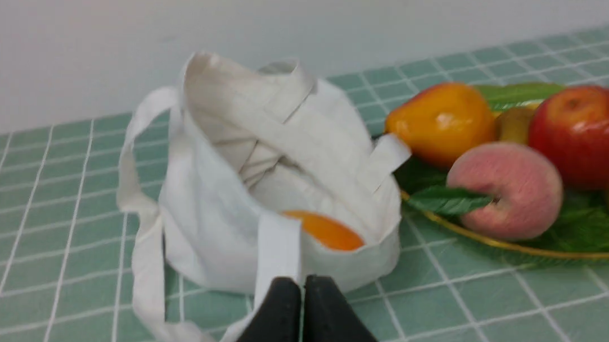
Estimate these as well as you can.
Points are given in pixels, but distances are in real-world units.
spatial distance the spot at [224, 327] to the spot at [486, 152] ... 21.7 cm.
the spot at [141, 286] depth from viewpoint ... 36.3 cm.
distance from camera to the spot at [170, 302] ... 35.8 cm.
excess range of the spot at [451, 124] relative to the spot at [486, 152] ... 6.0 cm.
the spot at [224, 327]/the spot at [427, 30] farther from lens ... The spot at [427, 30].
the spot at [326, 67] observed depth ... 64.0 cm.
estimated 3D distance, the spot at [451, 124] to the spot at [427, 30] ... 26.4 cm.
